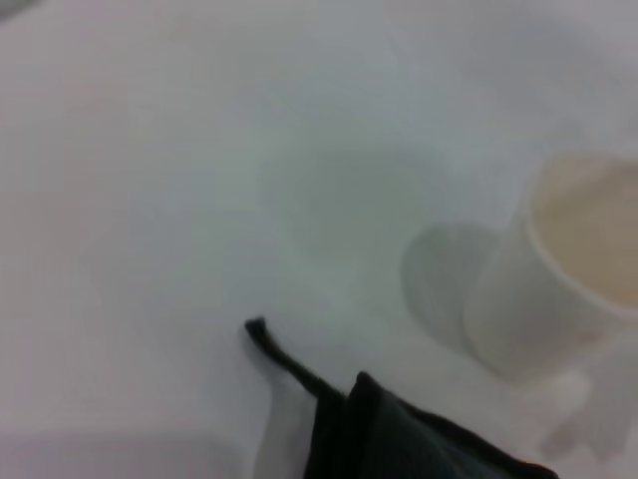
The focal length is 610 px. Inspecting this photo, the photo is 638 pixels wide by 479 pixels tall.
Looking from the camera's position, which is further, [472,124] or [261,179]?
[472,124]

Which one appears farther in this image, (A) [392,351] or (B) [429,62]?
(B) [429,62]

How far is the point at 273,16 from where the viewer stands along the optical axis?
354 millimetres

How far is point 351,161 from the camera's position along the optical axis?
30.8cm

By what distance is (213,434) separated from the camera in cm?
22.4

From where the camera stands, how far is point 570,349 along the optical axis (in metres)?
0.22

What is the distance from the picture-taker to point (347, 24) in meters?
0.36

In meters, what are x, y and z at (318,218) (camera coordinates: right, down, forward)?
(0.003, -0.011, 0.285)

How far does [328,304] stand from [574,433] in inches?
4.51

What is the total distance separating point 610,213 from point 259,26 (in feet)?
0.70

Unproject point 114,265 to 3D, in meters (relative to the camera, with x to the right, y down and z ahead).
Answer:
(-0.081, 0.010, 0.250)

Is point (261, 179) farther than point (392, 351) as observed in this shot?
Yes

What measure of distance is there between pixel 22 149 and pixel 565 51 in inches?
12.96

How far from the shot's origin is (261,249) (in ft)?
0.88

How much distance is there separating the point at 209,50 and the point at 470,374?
212 mm

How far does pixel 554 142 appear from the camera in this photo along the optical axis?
349 mm

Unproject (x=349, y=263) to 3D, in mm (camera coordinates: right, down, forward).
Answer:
(17, 10, 275)

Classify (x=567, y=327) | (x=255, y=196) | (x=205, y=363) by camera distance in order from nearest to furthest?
(x=567, y=327)
(x=205, y=363)
(x=255, y=196)

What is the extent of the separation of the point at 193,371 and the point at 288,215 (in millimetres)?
86

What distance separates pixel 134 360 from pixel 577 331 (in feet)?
0.53

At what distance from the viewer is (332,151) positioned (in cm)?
30.9

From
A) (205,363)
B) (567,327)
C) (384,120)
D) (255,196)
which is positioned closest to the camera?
(567,327)

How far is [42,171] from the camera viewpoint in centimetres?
26.7
